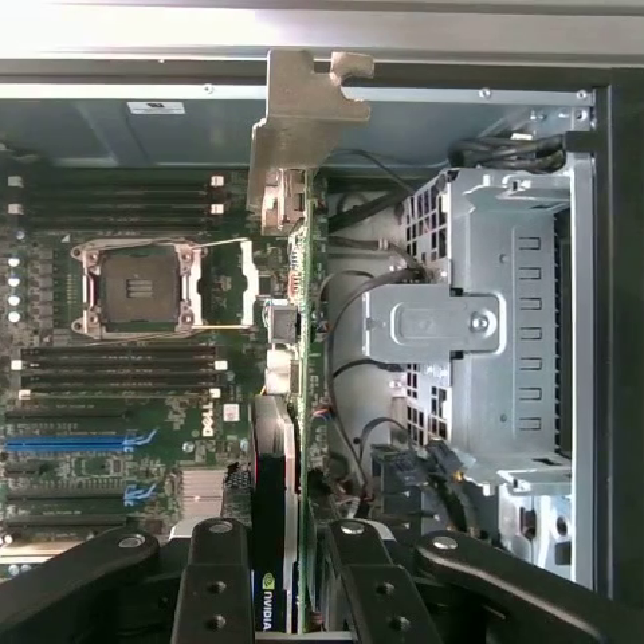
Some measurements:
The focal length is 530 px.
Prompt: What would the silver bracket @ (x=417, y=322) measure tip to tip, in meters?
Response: 0.085 m

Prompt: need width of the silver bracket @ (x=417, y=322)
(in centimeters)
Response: 4.8 cm

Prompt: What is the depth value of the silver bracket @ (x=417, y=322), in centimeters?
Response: 32.8 cm

